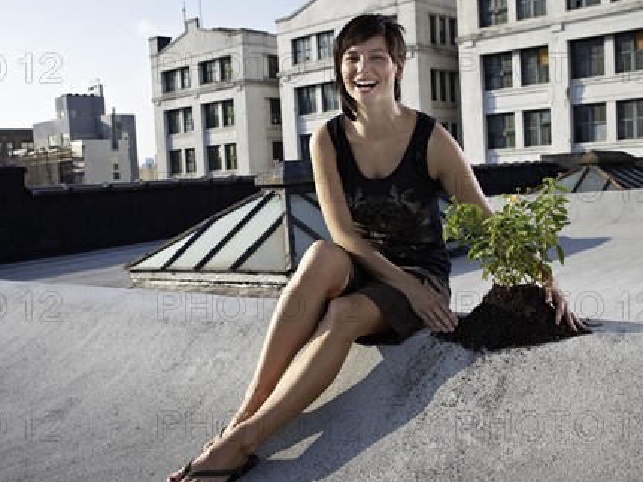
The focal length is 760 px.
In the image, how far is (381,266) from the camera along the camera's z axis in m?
4.16

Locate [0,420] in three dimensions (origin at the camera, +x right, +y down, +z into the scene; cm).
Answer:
(-230, 128, 539)

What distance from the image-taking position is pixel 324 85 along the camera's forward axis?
52.4m

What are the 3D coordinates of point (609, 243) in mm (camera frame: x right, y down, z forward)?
(5218, 51, 13840)

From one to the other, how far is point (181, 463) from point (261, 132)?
55861 mm

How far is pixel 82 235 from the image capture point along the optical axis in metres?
20.1

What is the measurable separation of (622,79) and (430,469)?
40971 mm

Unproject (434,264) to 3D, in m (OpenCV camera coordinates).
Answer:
(0.66, 0.14, 4.43)

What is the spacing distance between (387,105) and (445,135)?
377mm

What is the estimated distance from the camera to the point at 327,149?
438 centimetres

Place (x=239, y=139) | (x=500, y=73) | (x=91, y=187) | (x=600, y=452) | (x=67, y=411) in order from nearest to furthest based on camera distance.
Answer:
(x=600, y=452) → (x=67, y=411) → (x=91, y=187) → (x=500, y=73) → (x=239, y=139)

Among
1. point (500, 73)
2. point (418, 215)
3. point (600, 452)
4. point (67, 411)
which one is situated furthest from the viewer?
point (500, 73)

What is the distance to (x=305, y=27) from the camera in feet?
174

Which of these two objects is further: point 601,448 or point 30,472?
point 30,472

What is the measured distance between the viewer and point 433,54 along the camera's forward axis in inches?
1930

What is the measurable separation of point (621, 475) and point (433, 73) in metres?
47.9

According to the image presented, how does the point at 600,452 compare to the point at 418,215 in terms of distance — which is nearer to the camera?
the point at 600,452

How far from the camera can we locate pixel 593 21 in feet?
135

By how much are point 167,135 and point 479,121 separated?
29563 millimetres

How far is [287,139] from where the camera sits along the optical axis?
55.5 m

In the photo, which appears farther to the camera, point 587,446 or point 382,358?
point 382,358

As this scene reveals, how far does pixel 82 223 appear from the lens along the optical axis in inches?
792

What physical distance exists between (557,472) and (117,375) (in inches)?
135
